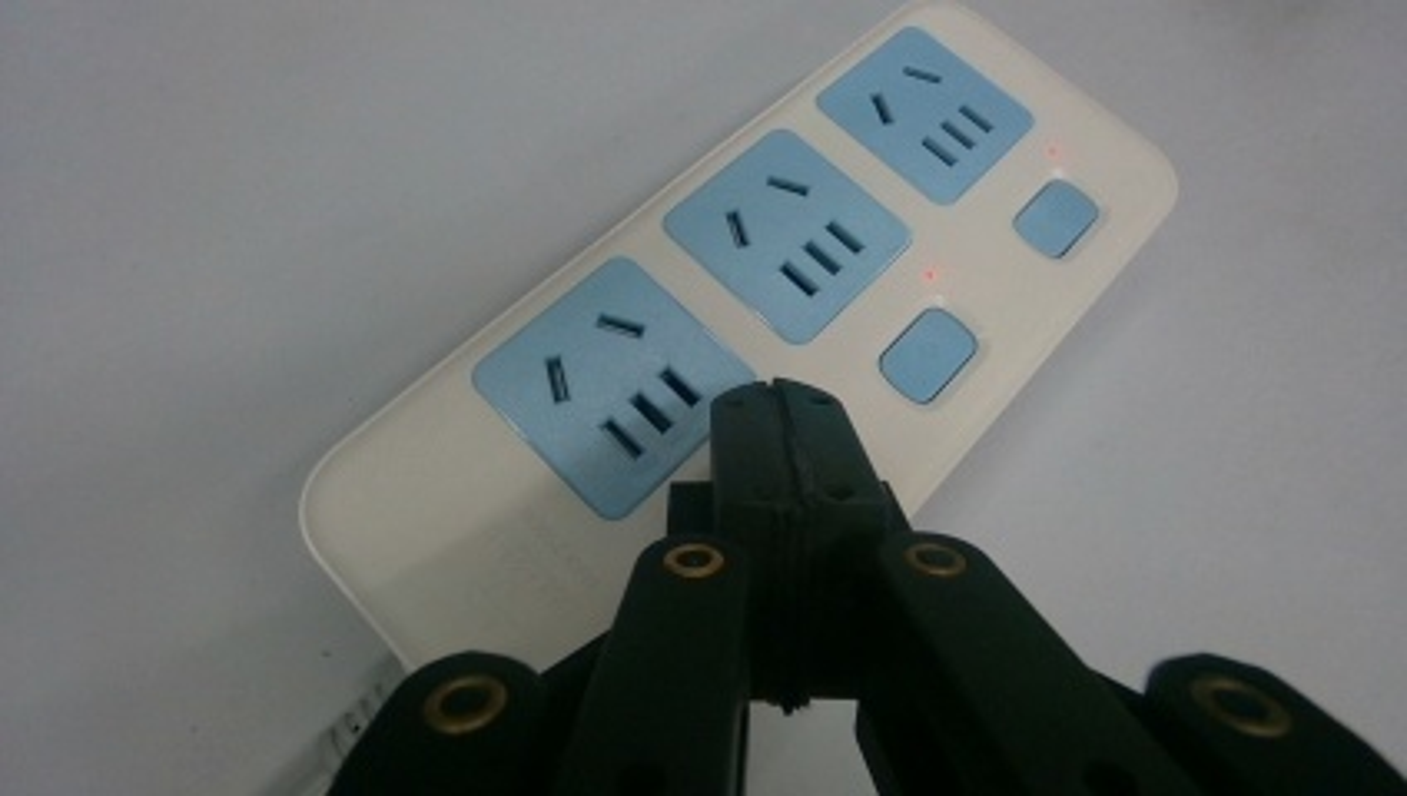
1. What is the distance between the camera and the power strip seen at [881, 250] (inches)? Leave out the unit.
5.1
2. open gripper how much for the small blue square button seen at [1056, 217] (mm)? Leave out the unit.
11
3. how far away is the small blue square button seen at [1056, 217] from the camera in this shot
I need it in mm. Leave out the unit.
137
